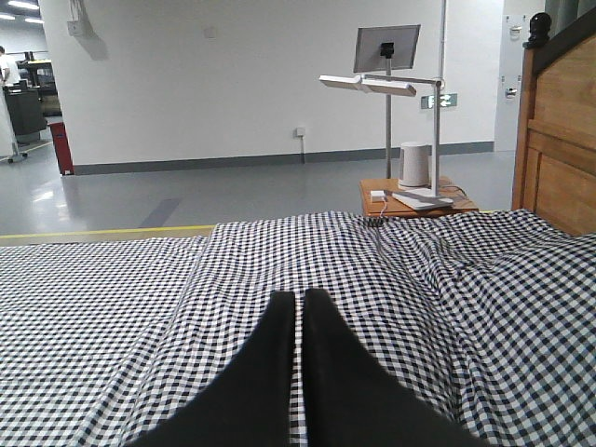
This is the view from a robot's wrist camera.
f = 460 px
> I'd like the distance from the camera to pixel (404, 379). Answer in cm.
It's 68 cm away.
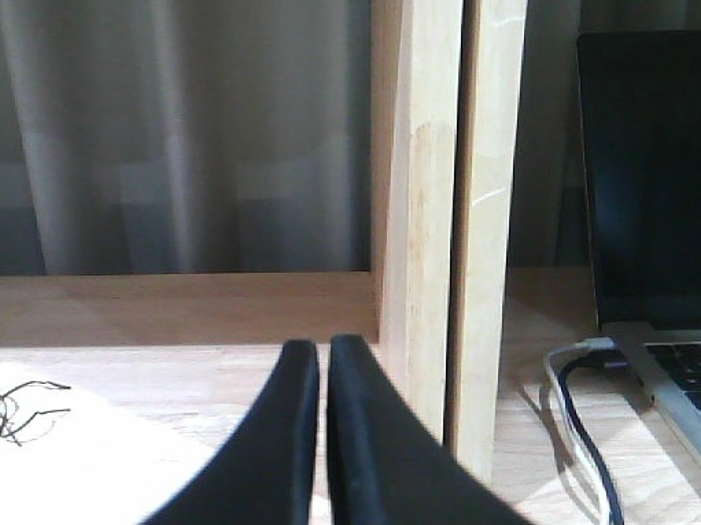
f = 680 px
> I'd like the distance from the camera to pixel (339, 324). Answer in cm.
It's 52 cm away.
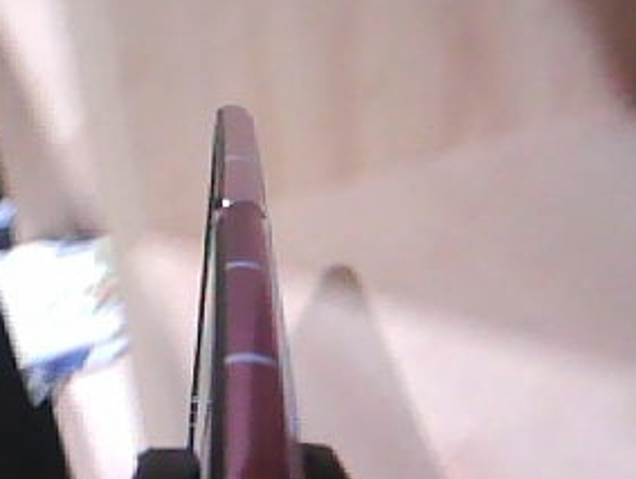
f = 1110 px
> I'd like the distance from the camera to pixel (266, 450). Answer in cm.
It's 10 cm away.
